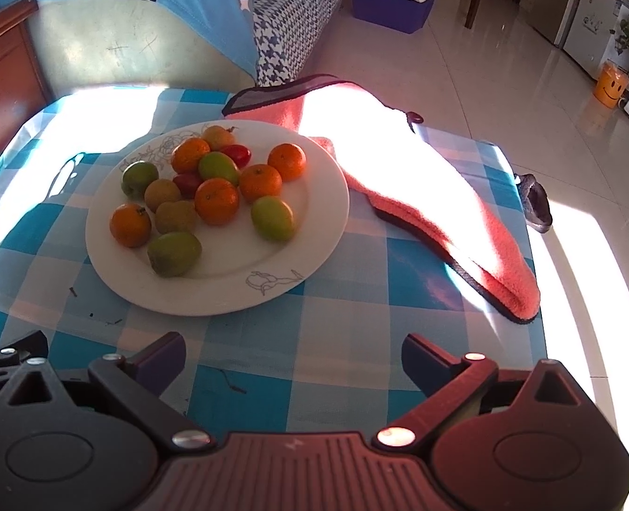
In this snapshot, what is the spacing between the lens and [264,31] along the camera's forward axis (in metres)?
0.39

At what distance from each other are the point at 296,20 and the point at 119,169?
526 millimetres

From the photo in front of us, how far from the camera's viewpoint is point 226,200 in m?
0.23

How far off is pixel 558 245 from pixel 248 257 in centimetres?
82.9

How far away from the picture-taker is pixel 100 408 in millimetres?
72

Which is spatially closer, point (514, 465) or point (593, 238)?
point (514, 465)

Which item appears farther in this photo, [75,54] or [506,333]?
[75,54]

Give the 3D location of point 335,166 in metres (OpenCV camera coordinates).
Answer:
(0.017, -0.071, 0.274)

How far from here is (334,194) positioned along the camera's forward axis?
10.16 inches

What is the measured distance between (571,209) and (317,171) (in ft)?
3.04

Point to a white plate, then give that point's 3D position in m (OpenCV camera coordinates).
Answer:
[321,230], at (0.005, -0.017, 0.238)

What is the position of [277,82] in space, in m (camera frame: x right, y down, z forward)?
(-0.052, -0.260, 0.477)

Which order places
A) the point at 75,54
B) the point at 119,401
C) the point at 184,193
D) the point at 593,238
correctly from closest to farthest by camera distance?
the point at 119,401 < the point at 184,193 < the point at 75,54 < the point at 593,238

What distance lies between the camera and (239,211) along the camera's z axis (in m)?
0.25

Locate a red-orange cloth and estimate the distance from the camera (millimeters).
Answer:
(438, 202), 246 millimeters

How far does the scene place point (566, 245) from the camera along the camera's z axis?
727 millimetres

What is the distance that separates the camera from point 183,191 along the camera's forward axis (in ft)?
0.82

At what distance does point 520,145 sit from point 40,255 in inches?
48.31

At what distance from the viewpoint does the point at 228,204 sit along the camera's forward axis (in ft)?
0.76
